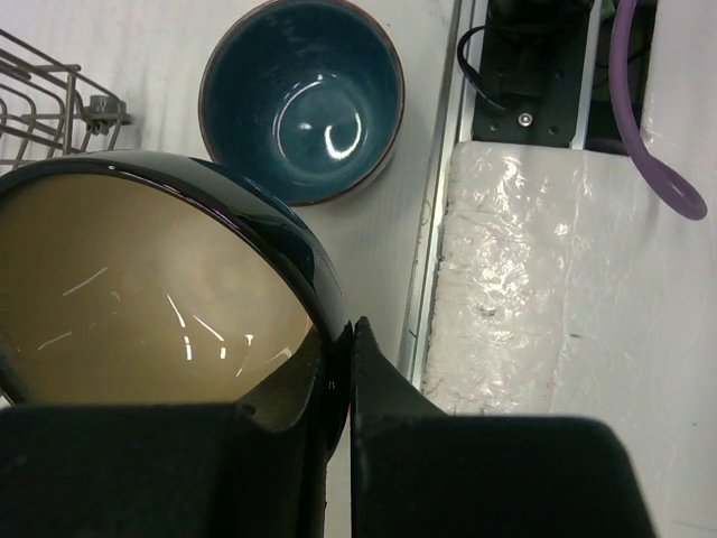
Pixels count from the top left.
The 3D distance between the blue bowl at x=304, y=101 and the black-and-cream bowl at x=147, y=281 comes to nine inches.
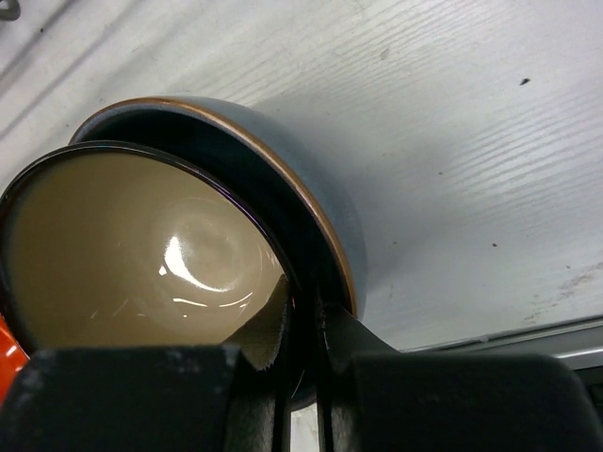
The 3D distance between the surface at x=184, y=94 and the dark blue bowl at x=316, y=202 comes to five inches.
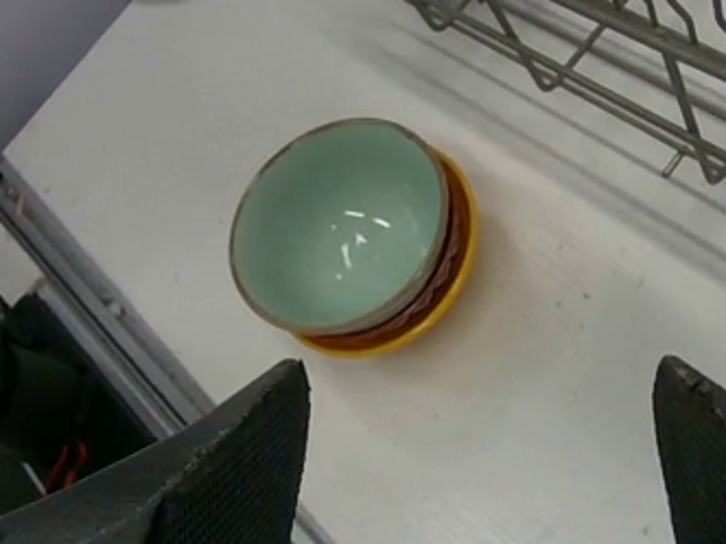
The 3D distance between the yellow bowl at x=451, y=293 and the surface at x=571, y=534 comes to five inches.
